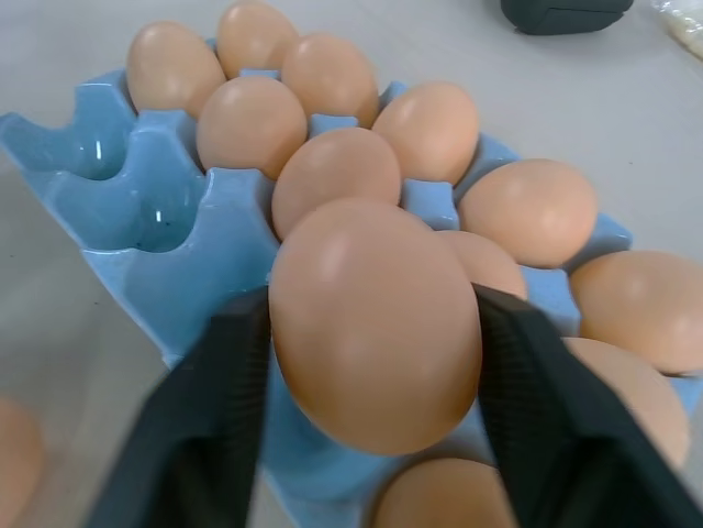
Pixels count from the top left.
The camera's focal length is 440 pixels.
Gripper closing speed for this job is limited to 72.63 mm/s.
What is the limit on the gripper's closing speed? 72.63 mm/s
What's the straight distance from pixel (274,230) over to the egg at (374,326)? (in inches) 2.9
Which is more close to camera, pixel (355,160) or pixel (327,42)? pixel (355,160)
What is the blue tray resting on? The blue tray is on a pale grey surface.
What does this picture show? A dark two-fingered gripper holds a brown egg above a blue tray that is partly filled with other brown eggs on a pale surface.
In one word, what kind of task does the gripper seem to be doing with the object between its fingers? Grasping
Estimate the camera's range to the egg at (374,326). (in inches) 3.0
